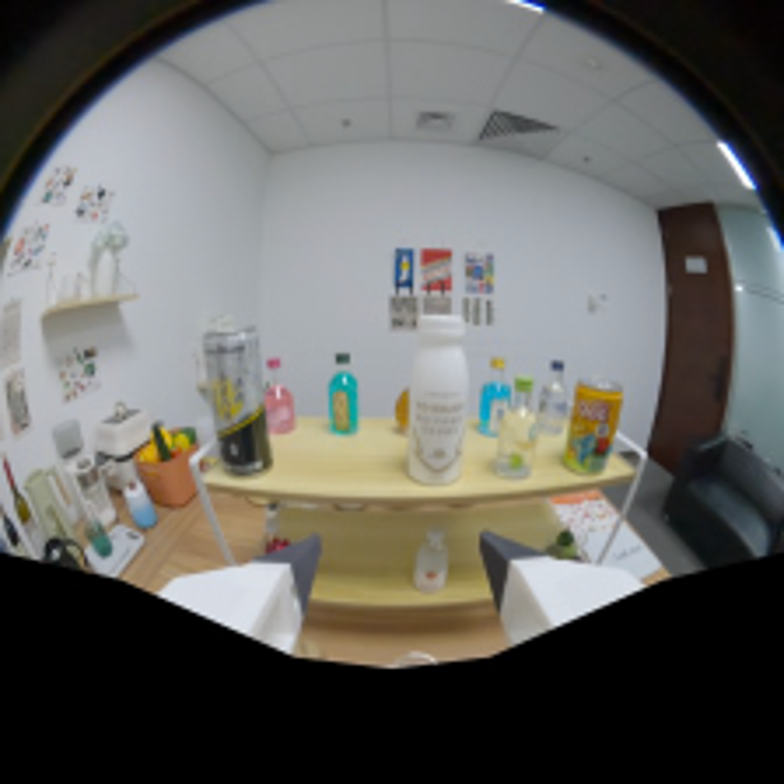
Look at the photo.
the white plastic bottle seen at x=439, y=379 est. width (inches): 1.9
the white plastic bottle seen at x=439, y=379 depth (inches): 9.7
